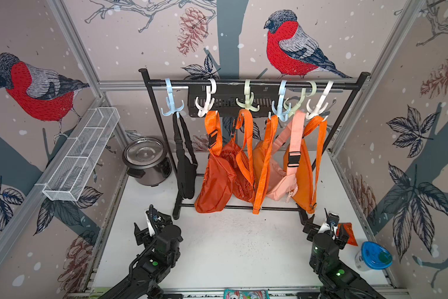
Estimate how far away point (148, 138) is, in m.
1.043
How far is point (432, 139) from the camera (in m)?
0.645
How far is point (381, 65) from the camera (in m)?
0.873
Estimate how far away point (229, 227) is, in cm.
94.1
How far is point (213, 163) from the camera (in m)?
0.816
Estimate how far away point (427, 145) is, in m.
0.669
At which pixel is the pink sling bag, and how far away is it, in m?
(283, 186), 0.859 m
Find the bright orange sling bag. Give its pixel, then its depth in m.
(305, 192), 0.899 m
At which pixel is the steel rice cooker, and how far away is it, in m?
(148, 155), 1.022 m
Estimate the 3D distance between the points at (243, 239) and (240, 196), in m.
0.184
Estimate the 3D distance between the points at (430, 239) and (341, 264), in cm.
30.1
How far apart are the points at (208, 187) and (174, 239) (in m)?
0.301
